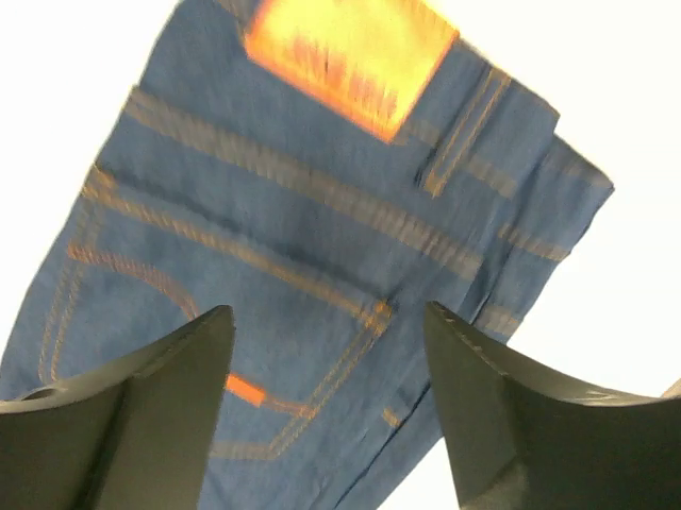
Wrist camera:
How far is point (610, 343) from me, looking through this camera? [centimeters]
Somewhere near 22.8 cm.
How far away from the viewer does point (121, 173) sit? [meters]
Approximately 0.203 m.
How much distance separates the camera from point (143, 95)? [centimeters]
Around 19.0 cm.
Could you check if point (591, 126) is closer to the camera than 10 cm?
No
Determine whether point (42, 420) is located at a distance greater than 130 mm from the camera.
No
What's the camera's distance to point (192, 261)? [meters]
About 0.211 m.
